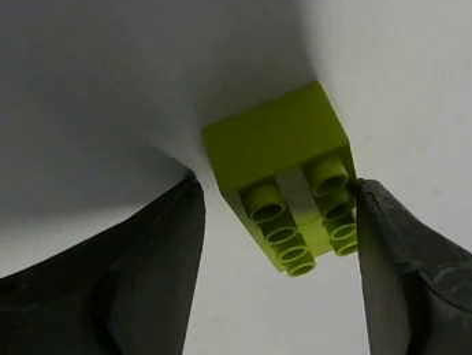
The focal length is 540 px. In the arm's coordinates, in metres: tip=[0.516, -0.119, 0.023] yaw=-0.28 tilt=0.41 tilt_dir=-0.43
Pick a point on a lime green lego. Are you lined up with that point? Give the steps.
Lime green lego: pixel (281, 155)
Going straight down, the gripper lands at: (276, 190)
Gap right in the image ≈ 0.000 m
Gap up in the image ≈ 0.026 m
Image right, in the arm's axes = (cos(yaw), sin(yaw)) = (cos(-0.28), sin(-0.28)) = (0.961, -0.276)
Image up, in the arm's axes = (-sin(yaw), cos(yaw)) = (0.276, 0.961)
Move = gap right × image right + gap up × image up = 0.000 × (0.961, -0.276) + 0.026 × (0.276, 0.961) = (0.007, 0.025) m
Target = tip + move = (0.516, -0.119) + (0.007, 0.025) = (0.523, -0.094) m
Distance to move = √(0.007² + 0.025²) = 0.026 m
Lined up (within 0.02 m)? 0.026 ≥ 0.02, so no
